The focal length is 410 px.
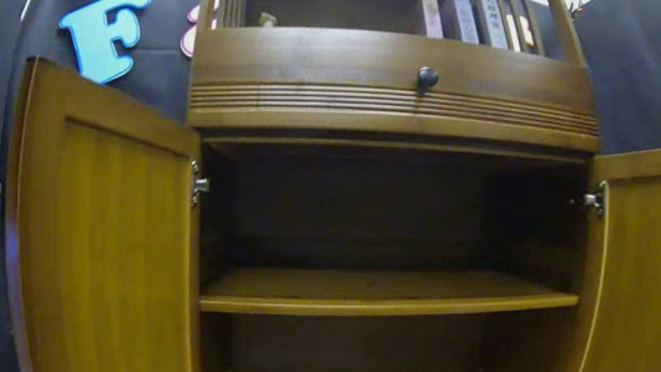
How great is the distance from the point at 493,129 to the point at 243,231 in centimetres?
48.4

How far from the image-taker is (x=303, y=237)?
733mm

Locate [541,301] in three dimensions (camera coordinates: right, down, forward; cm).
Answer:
(27.4, 15.6, 43.9)

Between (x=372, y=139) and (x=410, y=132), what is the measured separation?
45 mm

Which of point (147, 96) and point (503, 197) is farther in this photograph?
point (147, 96)

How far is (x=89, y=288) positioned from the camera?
0.725 feet

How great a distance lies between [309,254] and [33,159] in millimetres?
602

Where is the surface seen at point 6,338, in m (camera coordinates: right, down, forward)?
(-0.718, 0.371, 0.610)

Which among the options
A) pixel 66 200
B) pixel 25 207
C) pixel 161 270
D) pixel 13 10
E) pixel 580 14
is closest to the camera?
pixel 25 207

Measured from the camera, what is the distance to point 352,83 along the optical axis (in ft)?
1.44

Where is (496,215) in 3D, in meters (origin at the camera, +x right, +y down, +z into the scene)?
(0.331, 0.058, 0.742)

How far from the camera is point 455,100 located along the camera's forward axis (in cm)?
44.7

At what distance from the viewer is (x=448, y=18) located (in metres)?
0.72

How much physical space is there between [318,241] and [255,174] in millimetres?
185

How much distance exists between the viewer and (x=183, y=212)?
40.0cm

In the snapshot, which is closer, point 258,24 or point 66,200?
point 66,200

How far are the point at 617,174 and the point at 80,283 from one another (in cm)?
56.5

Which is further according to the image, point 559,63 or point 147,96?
point 147,96

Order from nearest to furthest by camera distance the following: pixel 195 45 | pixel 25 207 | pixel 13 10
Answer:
pixel 25 207, pixel 195 45, pixel 13 10

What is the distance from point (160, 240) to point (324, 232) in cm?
42.3

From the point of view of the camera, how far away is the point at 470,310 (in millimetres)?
427

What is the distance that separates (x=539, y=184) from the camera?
595 mm

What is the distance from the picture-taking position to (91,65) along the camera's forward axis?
81.5 centimetres
